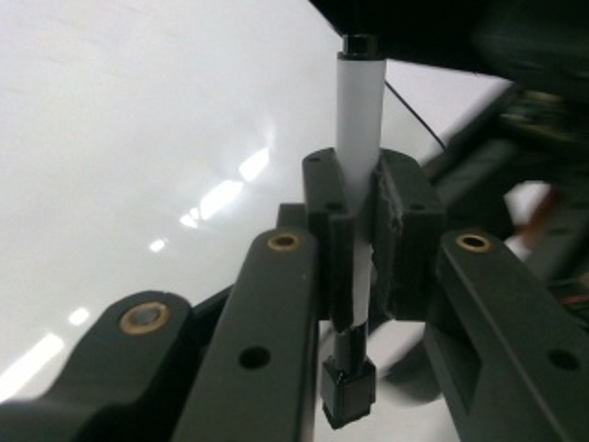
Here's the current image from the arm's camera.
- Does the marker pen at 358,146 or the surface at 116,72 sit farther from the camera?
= surface at 116,72
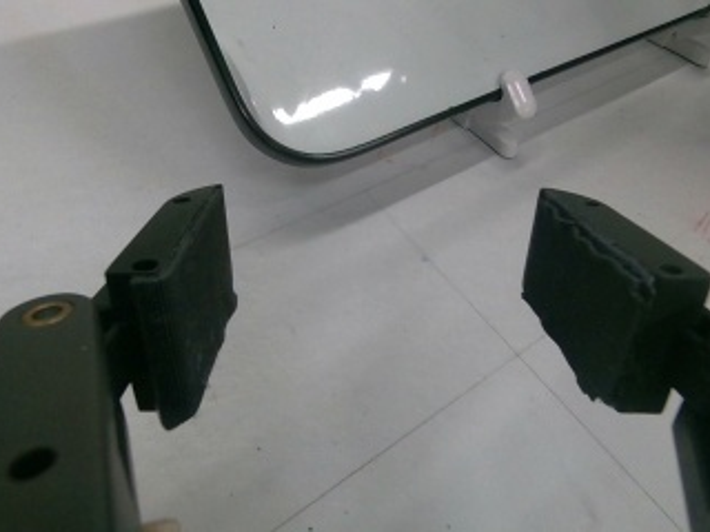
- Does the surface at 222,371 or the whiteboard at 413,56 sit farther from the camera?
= whiteboard at 413,56
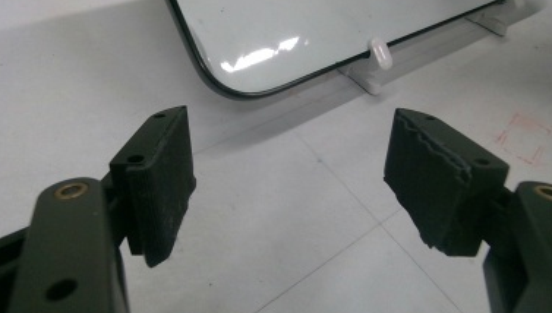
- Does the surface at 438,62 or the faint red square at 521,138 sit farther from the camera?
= surface at 438,62
